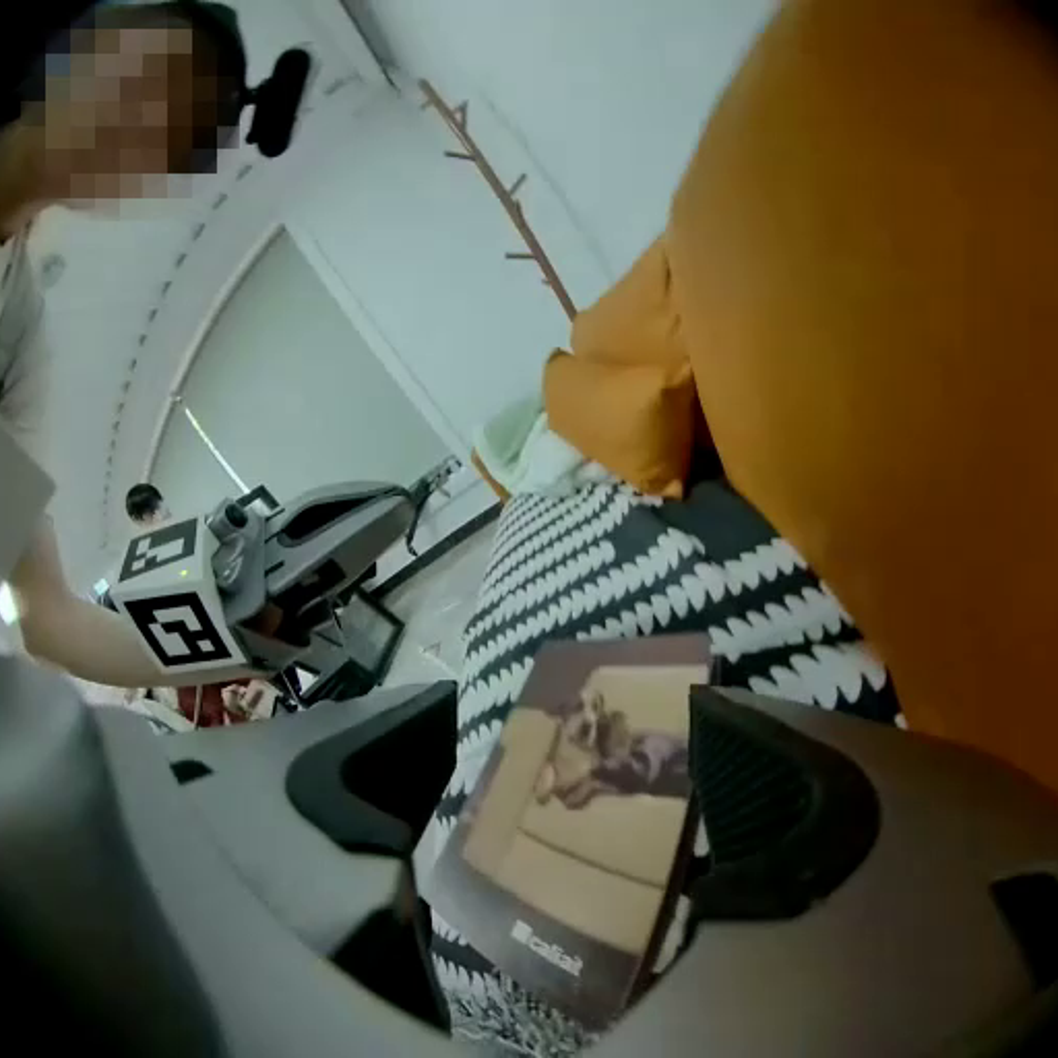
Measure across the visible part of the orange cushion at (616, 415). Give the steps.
Real span ~ 14.4 cm
Opposite edges: (611, 470), (622, 365)
Apparent span = sqrt((622 - 611)**2 + (470 - 365)**2) = 106 px
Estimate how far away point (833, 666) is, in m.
0.158
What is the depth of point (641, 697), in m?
0.190
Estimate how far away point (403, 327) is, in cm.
154.9
